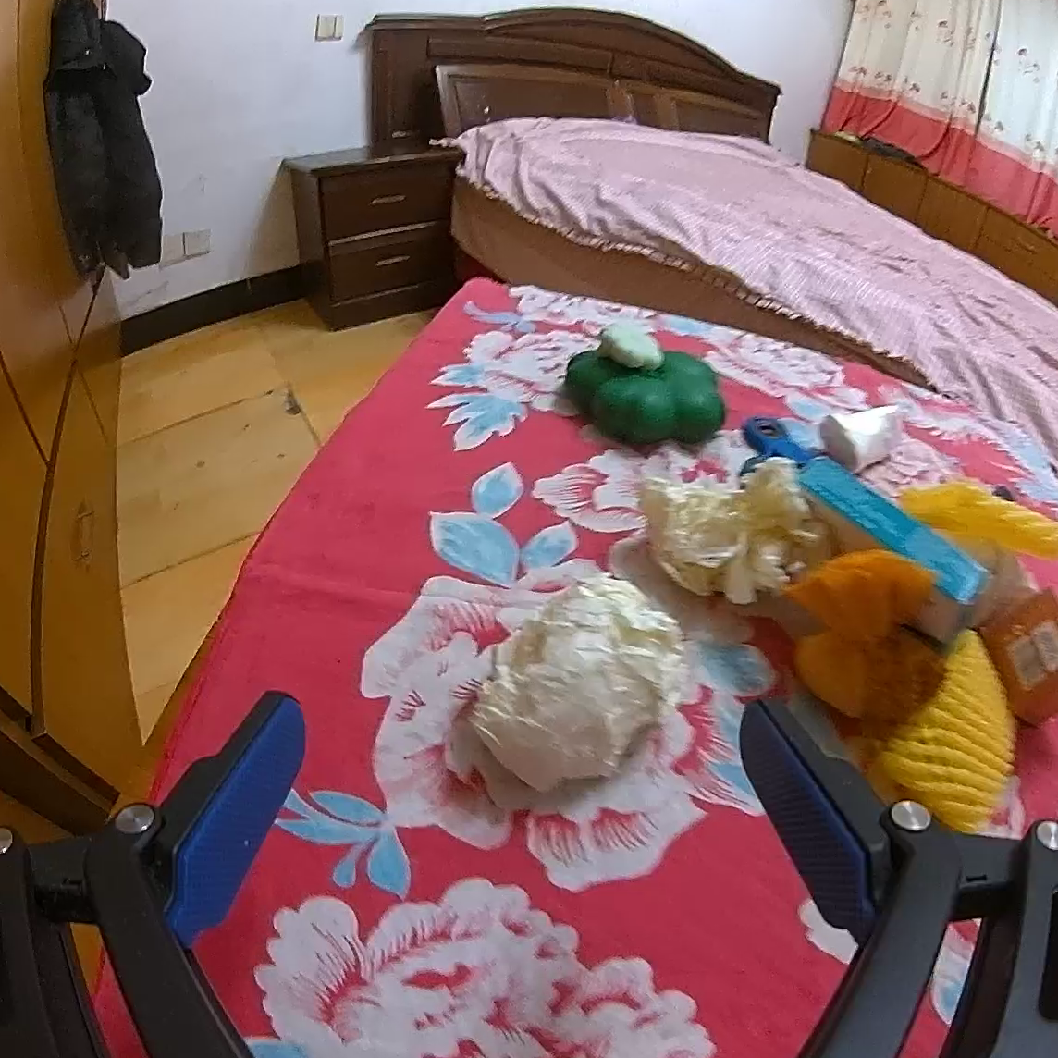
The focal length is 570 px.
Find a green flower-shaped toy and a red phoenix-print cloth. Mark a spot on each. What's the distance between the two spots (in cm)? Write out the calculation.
Green flower-shaped toy: pixel (653, 402), depth ≈ 29.0 cm
Red phoenix-print cloth: pixel (437, 941), depth ≈ 13.5 cm
Offset across the image ≈ 21.1 cm
Depth offset = 29.0 − 13.5 = 15.5 cm
Straight-line distance = √(offset across the image² + depth offset²) = √(21.1² + 15.5²) = 26.2 cm
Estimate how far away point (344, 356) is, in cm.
143.6
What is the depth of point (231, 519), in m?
1.007
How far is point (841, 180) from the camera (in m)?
2.397
